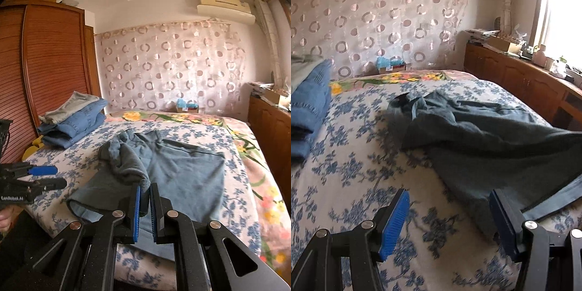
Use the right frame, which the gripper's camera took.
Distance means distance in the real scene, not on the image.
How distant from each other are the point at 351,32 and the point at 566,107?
2174 millimetres

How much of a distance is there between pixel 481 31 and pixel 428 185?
2094mm

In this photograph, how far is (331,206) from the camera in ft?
0.507

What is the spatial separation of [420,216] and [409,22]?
2.038 m

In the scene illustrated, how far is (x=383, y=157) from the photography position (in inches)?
8.65

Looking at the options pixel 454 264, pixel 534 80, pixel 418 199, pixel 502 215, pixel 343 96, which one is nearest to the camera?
pixel 502 215

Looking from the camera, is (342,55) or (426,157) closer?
(426,157)

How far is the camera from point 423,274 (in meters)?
0.113

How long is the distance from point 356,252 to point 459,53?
7.543 ft

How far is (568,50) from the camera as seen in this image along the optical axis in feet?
3.599

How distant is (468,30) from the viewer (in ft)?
5.754

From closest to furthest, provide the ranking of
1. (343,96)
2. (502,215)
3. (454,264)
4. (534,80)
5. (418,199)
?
(502,215), (454,264), (418,199), (343,96), (534,80)

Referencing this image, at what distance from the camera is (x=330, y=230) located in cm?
13.2

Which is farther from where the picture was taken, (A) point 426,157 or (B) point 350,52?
(B) point 350,52

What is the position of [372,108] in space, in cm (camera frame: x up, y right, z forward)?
(7.8, -13.3, 32.1)

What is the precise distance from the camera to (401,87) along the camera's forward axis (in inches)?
16.12

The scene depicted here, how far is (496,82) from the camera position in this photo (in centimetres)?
162.4

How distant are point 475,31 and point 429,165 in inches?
82.83

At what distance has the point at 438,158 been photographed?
0.220 m

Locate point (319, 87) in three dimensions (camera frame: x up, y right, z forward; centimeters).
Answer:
(10.5, -21.2, 23.1)

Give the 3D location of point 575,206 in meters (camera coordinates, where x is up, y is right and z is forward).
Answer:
(-0.086, 0.197, 0.164)

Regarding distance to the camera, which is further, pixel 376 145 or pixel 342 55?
pixel 342 55

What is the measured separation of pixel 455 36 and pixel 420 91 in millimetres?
1886
